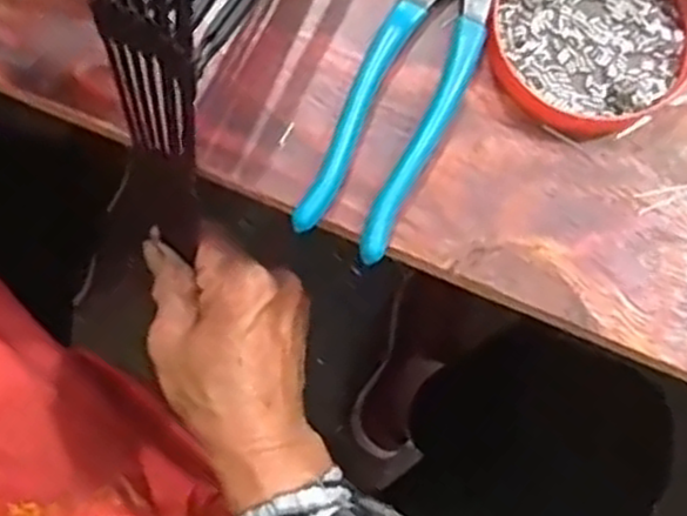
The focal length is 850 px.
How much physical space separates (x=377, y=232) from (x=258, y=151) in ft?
0.192

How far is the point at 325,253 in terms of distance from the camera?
110.8 cm

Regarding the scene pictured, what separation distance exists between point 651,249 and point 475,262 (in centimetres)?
6.8

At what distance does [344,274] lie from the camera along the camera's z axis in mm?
1117

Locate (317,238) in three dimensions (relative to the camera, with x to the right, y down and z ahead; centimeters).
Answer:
(-3.5, -2.6, 110.0)

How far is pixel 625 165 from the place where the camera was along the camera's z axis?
0.343 metres

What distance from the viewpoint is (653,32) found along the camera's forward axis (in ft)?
1.154

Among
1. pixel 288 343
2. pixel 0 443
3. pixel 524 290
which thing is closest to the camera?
pixel 524 290

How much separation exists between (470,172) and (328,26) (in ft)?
0.274

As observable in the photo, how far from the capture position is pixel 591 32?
34.9 cm

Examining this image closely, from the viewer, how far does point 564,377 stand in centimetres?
81.7

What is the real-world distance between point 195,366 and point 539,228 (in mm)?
155

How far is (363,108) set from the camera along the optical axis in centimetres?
33.1

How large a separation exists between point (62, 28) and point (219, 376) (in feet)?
0.514

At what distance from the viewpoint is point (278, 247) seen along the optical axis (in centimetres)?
109.5

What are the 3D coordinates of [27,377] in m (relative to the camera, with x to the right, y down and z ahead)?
(-0.198, 0.075, 0.525)

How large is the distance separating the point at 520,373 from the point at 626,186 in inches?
20.45

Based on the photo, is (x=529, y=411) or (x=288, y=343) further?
(x=529, y=411)

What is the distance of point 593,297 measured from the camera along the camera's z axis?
333 mm

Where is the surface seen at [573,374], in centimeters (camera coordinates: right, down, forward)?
(21.4, 10.8, 81.6)

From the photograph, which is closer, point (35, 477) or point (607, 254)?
point (607, 254)

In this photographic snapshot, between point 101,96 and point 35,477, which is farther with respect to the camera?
point 35,477

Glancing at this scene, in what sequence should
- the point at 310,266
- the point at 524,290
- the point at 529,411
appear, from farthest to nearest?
1. the point at 310,266
2. the point at 529,411
3. the point at 524,290
